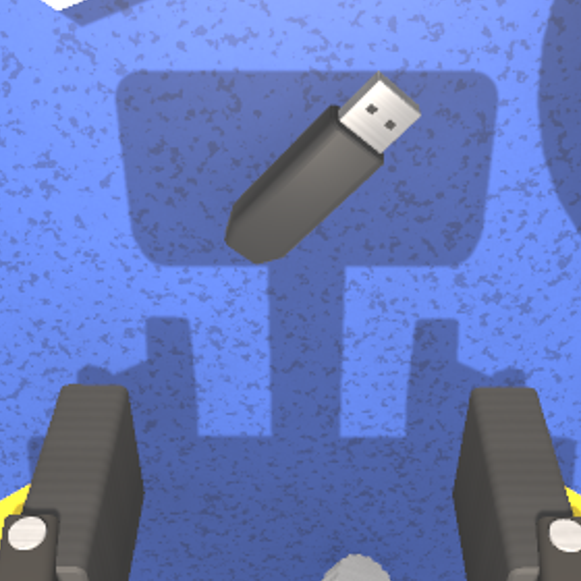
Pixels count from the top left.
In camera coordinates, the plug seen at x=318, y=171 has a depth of 0.179 metres.
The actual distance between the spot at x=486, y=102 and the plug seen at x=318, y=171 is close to 0.038 metres.
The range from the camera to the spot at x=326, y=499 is 0.265 metres.
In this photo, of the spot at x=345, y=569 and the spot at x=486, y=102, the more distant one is the spot at x=345, y=569.
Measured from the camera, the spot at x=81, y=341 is 0.223 metres away.
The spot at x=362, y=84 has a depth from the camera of 0.178 metres.
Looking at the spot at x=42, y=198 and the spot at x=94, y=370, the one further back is the spot at x=94, y=370.
